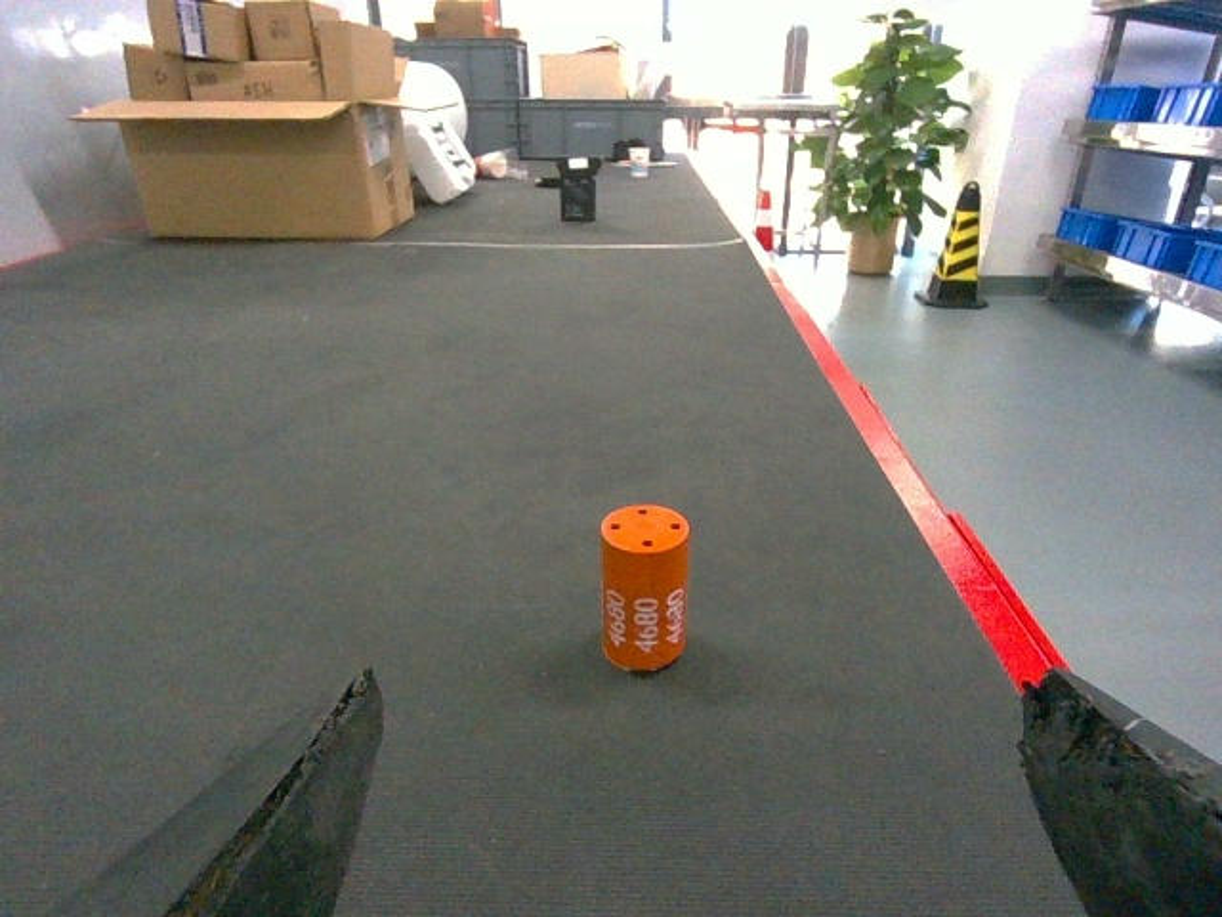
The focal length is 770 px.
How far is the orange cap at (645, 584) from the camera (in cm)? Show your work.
Real size ≈ 8.9 cm
Endpoints: (645, 505), (645, 673)
Size in pixels = 673 - 505 = 168 px
Distance = focal length * real size / size in pixels = 770 * 8.9 / 168 = 40.8 cm
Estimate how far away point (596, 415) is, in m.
0.730
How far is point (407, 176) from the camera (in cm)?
168.9
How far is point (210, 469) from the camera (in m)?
0.627
